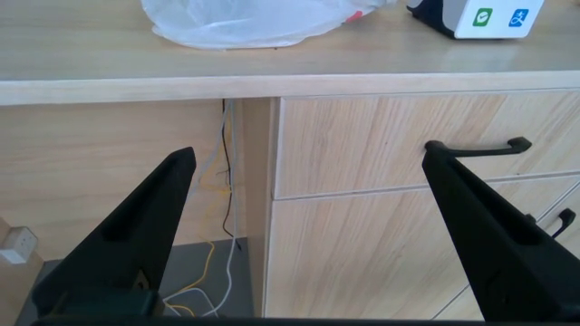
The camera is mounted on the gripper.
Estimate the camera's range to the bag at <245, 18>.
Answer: Depth: 0.271 m.
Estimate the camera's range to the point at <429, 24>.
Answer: Depth: 0.355 m.
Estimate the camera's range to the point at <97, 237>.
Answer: Depth: 0.077 m.
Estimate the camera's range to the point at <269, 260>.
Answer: Depth: 0.452 m.
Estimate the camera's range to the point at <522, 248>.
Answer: Depth: 0.078 m.
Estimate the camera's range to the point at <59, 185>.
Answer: Depth: 0.875 m.
